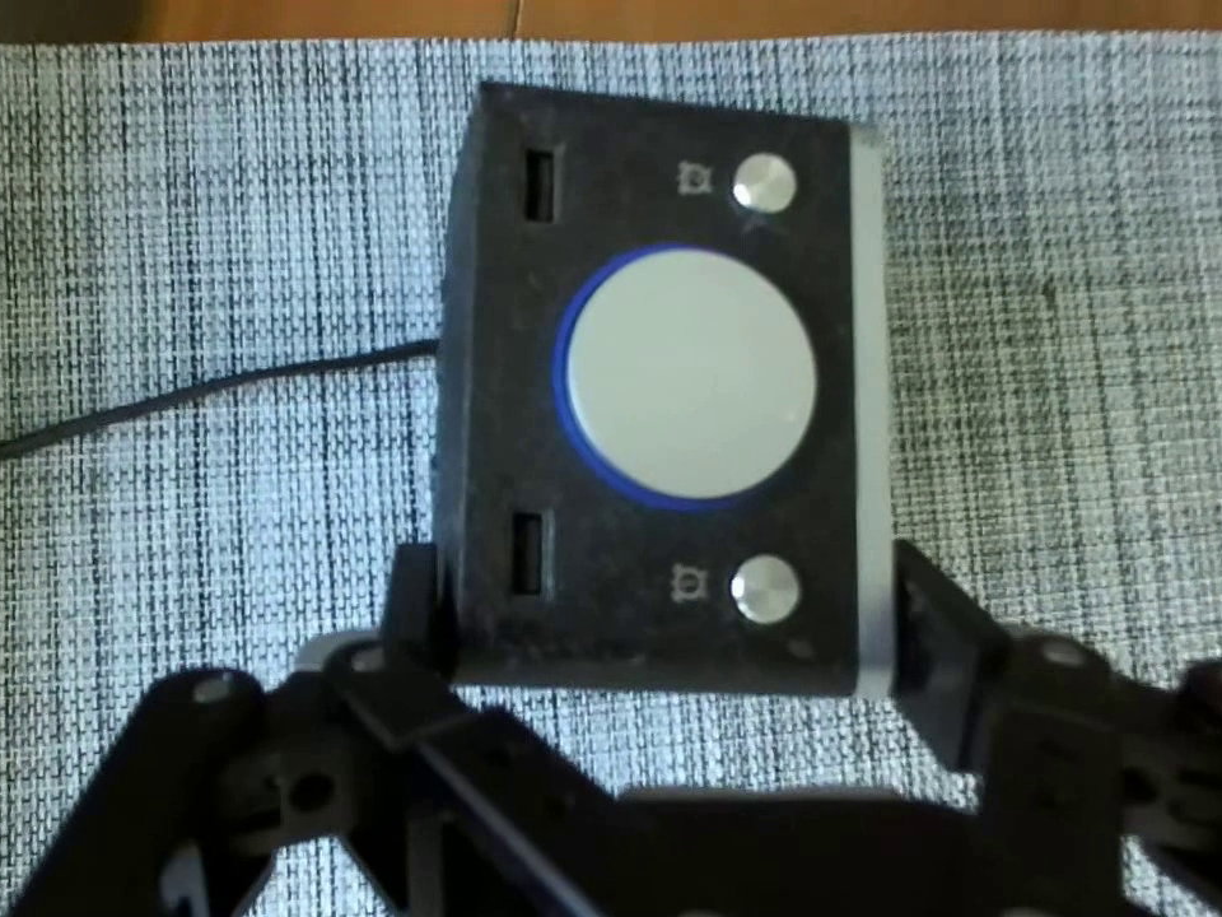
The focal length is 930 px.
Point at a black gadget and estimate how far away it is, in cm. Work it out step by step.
Pixel: (625, 549)
Edges: (660, 690), (680, 103)
Span in the image = sqrt((680 - 660)^2 + (690 - 103)^2) = 587 px
Physical span: about 9.5 cm
Depth = focal length * physical span / span in the image = 930 * 9.5 / 587 = 15.1 cm
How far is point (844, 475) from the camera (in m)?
0.147
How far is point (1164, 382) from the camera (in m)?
0.236
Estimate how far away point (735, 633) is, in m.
0.142
